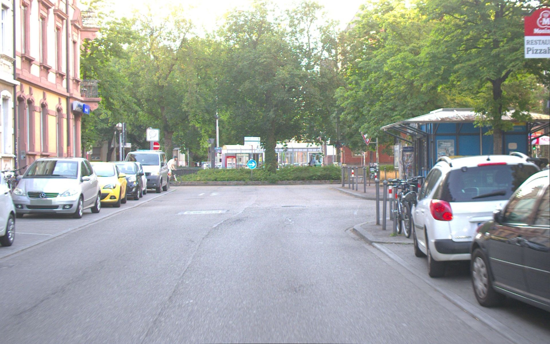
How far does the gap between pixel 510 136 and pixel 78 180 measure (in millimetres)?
15591

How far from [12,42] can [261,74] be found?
98.8 ft

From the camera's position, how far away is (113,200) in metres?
31.2

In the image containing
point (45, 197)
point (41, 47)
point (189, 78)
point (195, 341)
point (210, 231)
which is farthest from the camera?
point (189, 78)

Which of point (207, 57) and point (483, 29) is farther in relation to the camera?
point (207, 57)

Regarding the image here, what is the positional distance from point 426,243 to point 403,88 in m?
36.4

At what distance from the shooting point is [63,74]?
4465 cm

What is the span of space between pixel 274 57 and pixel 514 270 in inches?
2056

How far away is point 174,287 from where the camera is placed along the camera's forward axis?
37.8 ft

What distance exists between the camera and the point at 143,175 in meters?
37.7

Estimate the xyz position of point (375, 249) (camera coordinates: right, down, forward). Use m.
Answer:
(1.78, 1.39, 16.97)

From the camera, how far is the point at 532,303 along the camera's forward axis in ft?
28.3

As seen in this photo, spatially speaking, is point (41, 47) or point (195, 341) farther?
point (41, 47)

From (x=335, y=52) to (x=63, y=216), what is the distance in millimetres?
38831

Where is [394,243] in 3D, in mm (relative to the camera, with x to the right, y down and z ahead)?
(2147, 1312, 17303)

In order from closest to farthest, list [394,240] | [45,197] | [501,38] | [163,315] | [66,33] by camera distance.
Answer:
1. [163,315]
2. [394,240]
3. [45,197]
4. [501,38]
5. [66,33]

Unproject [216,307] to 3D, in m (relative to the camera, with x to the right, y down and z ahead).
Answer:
(-0.58, 1.42, 10.13)

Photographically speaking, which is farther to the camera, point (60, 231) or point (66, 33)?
point (66, 33)

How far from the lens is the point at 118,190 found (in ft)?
103

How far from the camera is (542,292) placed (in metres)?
8.37

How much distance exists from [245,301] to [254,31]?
56034mm

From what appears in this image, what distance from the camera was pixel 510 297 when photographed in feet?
30.7

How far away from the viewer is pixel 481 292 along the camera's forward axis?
400 inches
